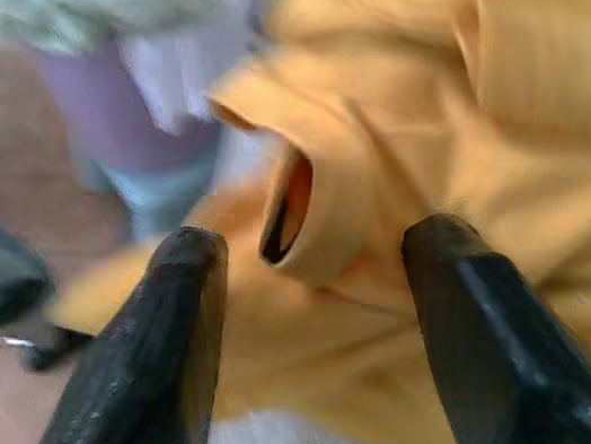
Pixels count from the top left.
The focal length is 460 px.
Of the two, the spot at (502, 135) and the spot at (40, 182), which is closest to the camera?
the spot at (502, 135)
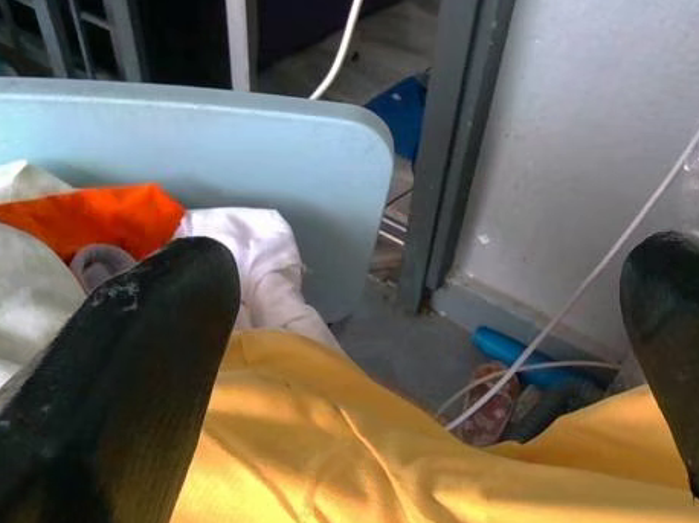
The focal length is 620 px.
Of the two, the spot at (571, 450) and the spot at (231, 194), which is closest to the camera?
the spot at (571, 450)
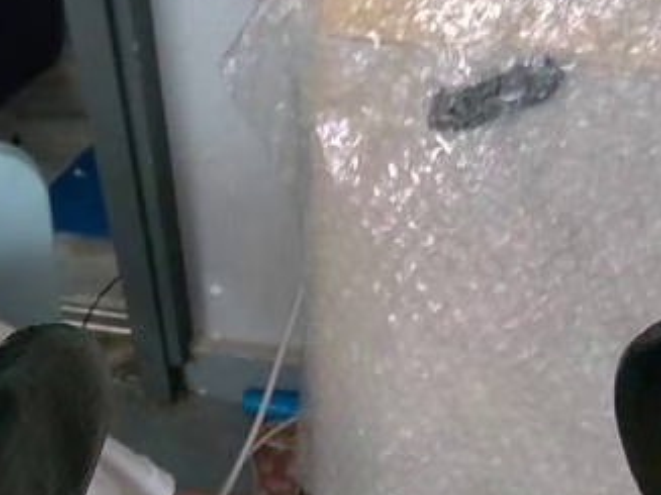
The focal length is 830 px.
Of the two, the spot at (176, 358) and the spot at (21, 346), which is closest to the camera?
the spot at (21, 346)
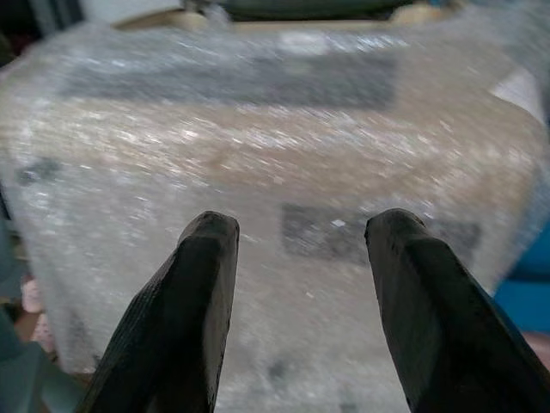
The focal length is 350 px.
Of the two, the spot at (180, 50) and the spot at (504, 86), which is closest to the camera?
the spot at (504, 86)
